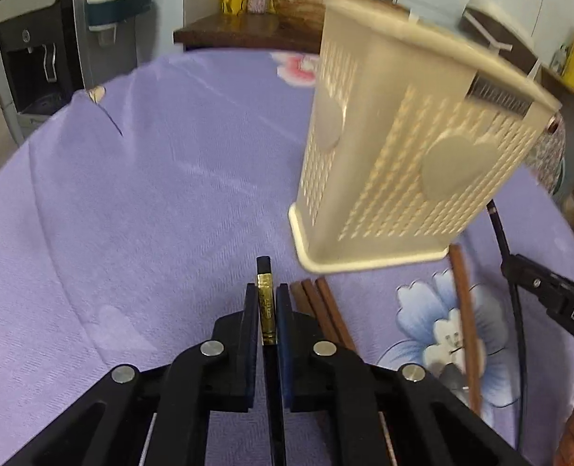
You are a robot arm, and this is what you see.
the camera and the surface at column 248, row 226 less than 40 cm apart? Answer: yes
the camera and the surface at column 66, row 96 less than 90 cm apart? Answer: yes
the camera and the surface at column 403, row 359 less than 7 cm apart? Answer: no
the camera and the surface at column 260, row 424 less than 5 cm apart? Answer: no
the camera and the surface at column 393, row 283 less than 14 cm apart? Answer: no
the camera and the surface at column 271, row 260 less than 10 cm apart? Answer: no
